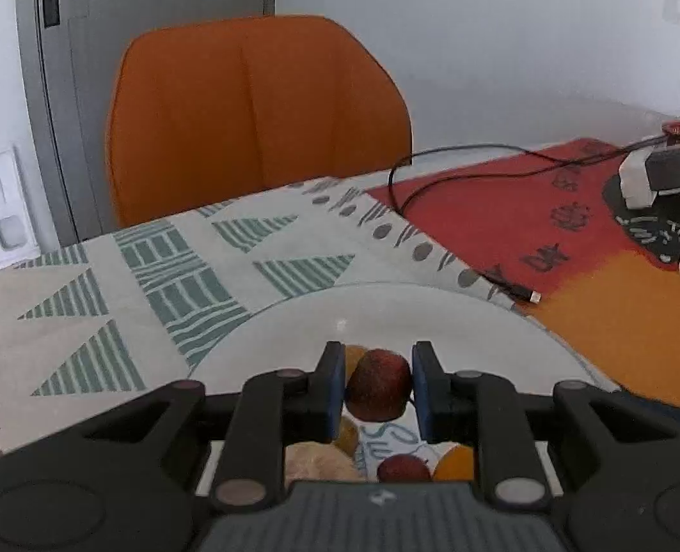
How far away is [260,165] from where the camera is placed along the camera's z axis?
0.711 metres

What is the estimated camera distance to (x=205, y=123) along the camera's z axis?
0.626 metres

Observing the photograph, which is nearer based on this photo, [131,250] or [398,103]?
[131,250]

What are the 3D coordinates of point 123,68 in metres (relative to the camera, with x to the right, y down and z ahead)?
(-0.294, -0.268, 0.544)

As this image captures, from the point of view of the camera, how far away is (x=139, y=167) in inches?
21.70

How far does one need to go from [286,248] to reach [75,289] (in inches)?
6.89

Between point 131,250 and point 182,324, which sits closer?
point 182,324

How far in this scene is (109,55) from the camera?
1254 millimetres

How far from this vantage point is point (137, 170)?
0.549 meters

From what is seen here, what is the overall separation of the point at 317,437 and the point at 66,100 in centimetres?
154.5

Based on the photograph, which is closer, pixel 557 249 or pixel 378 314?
pixel 378 314

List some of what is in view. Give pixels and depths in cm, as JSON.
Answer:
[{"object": "small dark-red fruit", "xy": [378, 384], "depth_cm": 12.7}, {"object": "white plate", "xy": [284, 325], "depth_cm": 26.1}]

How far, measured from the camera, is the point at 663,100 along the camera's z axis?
56.9 cm

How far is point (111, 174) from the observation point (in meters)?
0.531

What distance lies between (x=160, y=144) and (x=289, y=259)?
32.3 centimetres

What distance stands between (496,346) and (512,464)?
196 mm

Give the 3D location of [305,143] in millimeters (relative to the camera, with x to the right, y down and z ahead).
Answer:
(-56, -206, 723)

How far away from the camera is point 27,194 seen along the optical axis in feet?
4.285
